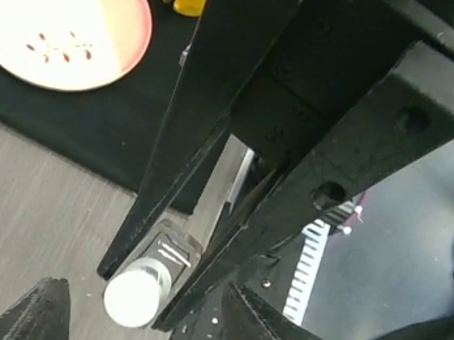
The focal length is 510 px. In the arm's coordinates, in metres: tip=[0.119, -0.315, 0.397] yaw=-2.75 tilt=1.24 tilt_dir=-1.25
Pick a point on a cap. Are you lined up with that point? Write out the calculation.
Cap: at (137, 296)
Going straight down, the gripper lands at: (146, 285)
Offset right in the picture ≈ -0.003 m
Offset up in the picture ≈ -0.004 m
Picture right, in the arm's axes = (cos(yaw), sin(yaw)) = (cos(-2.75), sin(-2.75)) = (-0.924, -0.382)
Picture up, in the arm's axes = (-sin(yaw), cos(yaw)) = (0.382, -0.924)
Move = offset right × picture right + offset up × picture up = -0.003 × (-0.924, -0.382) + (-0.004) × (0.382, -0.924) = (0.001, 0.005) m
New position = tip + move = (0.119, -0.315) + (0.001, 0.005) = (0.120, -0.310) m
Length of the move = √(0.001² + 0.005²) = 0.005 m
Lined up (within 0.02 m)? 0.005 < 0.02, so yes
